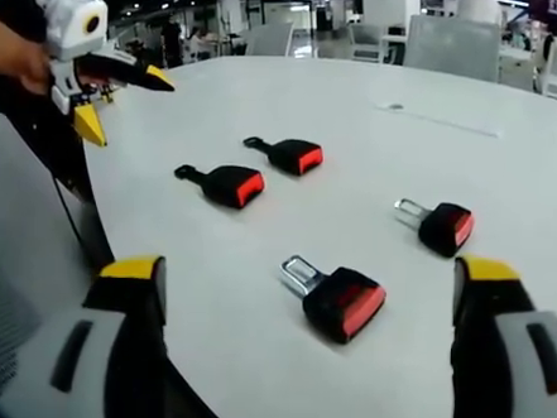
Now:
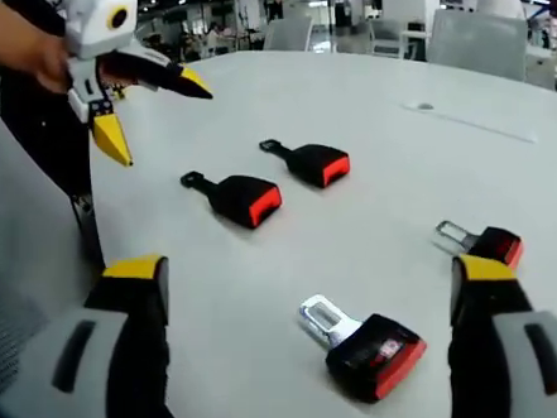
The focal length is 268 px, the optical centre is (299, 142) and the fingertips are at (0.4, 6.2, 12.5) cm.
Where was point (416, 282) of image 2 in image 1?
[381, 247]
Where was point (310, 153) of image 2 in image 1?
[287, 146]
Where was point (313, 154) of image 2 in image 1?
[291, 147]
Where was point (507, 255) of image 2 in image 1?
[455, 226]
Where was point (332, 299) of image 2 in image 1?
[307, 259]
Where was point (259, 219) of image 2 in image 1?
[245, 200]
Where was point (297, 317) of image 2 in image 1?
[278, 275]
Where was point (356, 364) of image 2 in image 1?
[325, 304]
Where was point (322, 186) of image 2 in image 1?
[299, 174]
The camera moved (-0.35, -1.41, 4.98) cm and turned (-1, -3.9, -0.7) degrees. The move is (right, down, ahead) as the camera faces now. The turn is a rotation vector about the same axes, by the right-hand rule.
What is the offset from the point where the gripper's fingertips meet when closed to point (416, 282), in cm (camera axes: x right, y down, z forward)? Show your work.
In image 1: (381, 247)
Lens distortion: too large to triangulate
Estimated depth ≈ 18.0 cm
Right of the camera ≈ 9.5 cm
Down from the camera ≈ 11.3 cm
Offset = (right, down, depth) - fingertips = (9.5, 11.3, 18.0) - (0.4, 6.2, 12.5) = (9.1, 5.1, 5.5) cm
Would closing now pinch that exact spot? no
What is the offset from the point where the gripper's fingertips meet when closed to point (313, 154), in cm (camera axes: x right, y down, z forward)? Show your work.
In image 1: (291, 147)
Lens distortion: small
Without the rotation = (291, 147) rotated by (1, 3.9, 0.7) degrees = (309, 142)
Parallax in y = 142 - 154 = -12 px
Pixels from centre = 142 - 142 = 0 px
Depth = (focal length · move down - pixels from centre · move ahead) / parallax = (268 · (-1.41) - 0 · 4.98) / (-12) = (-377.88 - 0) / (-12) = -377.88 / (-12) = 31.5 cm
Right of the camera = (x - centre x) · depth / focal length = (313 - 299) · 31.5 / 268 = 1.6 cm
Down from the camera = (y - centre y) · depth / focal length = (154 - 142) · 31.5 / 268 = 1.4 cm
Offset = (right, down, depth) - fingertips = (1.6, 1.4, 31.5) - (0.4, 6.2, 12.5) = (1.2, -4.8, 19.0) cm
Would closing now pinch that exact spot? no
